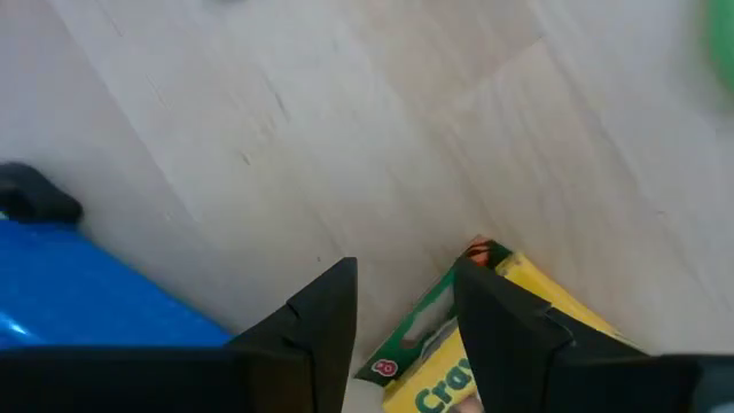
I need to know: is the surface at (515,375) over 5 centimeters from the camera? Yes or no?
yes
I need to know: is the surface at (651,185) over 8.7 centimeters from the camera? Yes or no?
yes
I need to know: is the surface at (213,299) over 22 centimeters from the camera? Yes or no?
no
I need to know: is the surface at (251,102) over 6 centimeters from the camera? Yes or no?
yes
